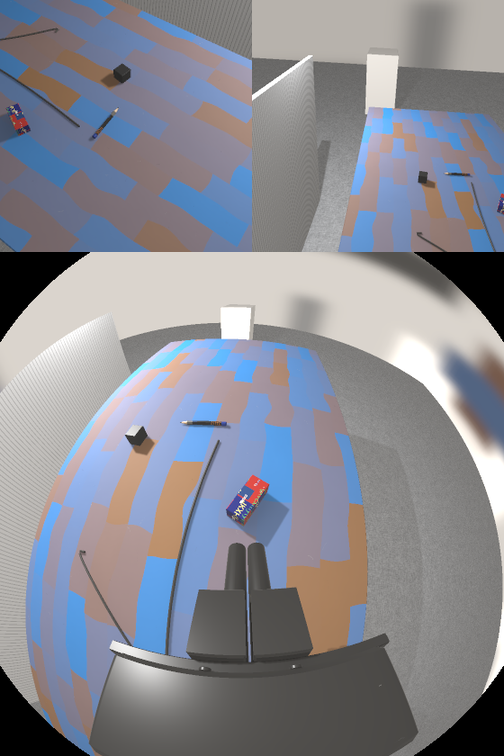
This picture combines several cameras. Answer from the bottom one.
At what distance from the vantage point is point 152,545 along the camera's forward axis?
221mm

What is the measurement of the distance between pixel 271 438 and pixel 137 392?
38.8 centimetres

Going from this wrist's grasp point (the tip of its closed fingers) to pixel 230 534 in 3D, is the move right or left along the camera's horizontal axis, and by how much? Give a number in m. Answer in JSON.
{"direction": "left", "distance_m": 0.023}

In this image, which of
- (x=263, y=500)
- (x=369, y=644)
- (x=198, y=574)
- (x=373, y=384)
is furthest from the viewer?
(x=373, y=384)

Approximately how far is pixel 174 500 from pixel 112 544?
11.7 cm

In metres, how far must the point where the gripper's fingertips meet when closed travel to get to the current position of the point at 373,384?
2.931

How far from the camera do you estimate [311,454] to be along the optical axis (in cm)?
30.0

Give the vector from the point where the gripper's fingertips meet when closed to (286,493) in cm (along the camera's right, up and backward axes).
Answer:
(5.4, 5.0, -12.6)

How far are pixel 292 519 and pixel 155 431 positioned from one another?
0.292m

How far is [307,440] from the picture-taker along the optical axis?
31.3cm

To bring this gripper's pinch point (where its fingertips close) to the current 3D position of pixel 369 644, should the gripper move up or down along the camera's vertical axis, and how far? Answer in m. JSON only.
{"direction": "down", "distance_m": 0.027}

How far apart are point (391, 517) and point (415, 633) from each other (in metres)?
0.862

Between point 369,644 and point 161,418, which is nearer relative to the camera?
point 369,644

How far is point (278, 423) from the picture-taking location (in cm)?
32.6

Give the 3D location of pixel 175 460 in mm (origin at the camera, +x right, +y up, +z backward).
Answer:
(-122, 69, -277)

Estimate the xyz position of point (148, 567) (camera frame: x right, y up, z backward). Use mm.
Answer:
(-137, -83, -209)

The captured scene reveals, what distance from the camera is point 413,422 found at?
1586mm

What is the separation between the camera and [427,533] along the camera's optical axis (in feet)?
3.196

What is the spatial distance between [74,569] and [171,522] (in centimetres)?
20.0

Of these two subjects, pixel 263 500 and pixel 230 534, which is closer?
pixel 230 534

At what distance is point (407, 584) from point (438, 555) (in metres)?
0.504

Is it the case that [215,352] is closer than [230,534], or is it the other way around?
[230,534]

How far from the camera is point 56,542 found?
0.199 meters

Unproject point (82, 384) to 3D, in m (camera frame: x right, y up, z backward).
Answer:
(-0.681, 0.482, -0.408)

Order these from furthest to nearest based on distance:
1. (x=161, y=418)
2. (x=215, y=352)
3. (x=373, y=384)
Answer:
(x=373, y=384)
(x=215, y=352)
(x=161, y=418)

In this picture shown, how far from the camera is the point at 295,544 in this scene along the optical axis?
0.236 m

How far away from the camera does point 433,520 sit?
3.358 feet
